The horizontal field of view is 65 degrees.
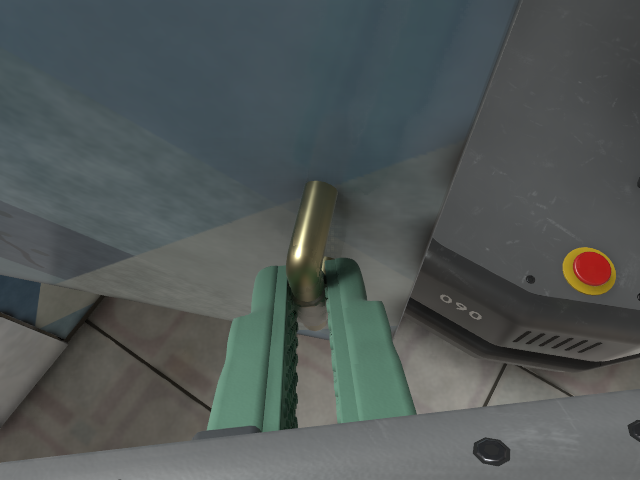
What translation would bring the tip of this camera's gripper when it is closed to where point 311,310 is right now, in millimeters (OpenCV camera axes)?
(1, 5, -10)

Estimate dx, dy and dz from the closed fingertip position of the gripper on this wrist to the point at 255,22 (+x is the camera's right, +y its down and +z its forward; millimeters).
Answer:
(-9, -56, -71)

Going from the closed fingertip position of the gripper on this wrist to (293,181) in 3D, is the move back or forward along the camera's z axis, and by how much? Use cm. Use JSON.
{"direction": "back", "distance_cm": 1.8}

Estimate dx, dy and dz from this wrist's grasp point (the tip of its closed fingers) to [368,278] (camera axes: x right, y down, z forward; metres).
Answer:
(0.023, 0.000, 0.045)

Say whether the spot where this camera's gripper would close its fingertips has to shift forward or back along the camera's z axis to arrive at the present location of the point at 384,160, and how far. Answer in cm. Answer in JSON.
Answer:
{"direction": "back", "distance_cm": 3.8}

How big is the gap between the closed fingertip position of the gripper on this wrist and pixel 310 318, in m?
0.009

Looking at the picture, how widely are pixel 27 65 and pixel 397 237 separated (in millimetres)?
112

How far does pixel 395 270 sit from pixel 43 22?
13.6 centimetres

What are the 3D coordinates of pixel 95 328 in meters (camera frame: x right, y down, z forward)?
(-0.328, 0.129, 0.739)

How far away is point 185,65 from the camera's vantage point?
108 millimetres

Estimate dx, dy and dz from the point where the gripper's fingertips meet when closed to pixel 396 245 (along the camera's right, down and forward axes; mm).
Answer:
(29, -14, 8)

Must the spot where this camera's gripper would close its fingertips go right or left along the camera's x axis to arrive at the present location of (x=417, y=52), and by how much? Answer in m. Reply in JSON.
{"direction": "right", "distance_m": 0.021}

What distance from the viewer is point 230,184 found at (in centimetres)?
15.5

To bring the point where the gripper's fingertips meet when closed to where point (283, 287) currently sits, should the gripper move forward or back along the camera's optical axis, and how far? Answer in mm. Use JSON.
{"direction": "back", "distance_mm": 18}

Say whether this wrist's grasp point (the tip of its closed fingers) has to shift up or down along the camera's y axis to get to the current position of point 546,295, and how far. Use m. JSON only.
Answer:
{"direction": "down", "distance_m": 0.036}

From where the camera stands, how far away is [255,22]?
0.303ft

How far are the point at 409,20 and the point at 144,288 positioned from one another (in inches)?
10.48

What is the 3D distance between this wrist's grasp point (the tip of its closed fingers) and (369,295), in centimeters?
7.1

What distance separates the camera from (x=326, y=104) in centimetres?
11.0

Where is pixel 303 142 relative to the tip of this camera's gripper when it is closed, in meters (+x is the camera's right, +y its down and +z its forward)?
(-0.001, -0.040, -0.038)
